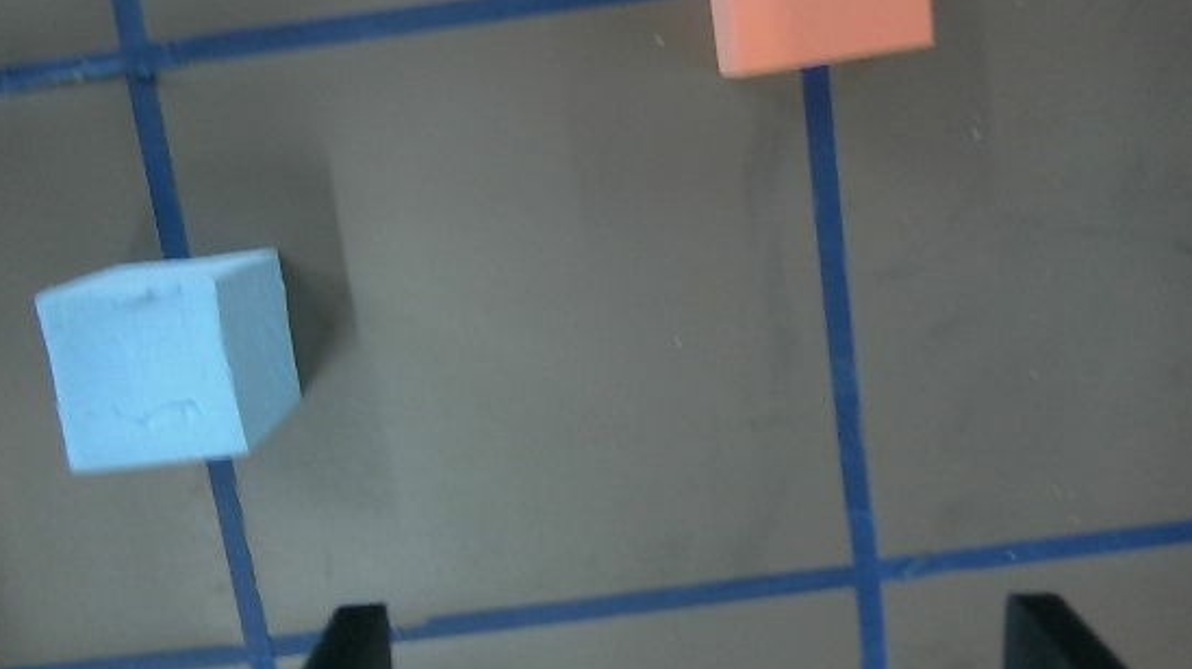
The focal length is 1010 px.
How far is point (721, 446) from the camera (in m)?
0.41
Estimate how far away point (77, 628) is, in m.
0.43
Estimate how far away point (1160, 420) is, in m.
0.41
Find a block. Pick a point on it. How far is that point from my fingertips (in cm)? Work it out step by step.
Where the fingertips would meet: at (690, 622), depth ~ 16.0 cm
Block: at (170, 355), depth ~ 34.5 cm
Forward = object depth - fingertip depth = 34.5 - 16.0 = 18.5 cm
Right of the fingertips ~ -16.4 cm
Down from the fingertips ~ -2.5 cm
Total distance = sqrt(forward**2 + right**2 + down**2) = sqrt(18.5**2 + (-16.4)**2 + (-2.5)**2) = 24.8 cm
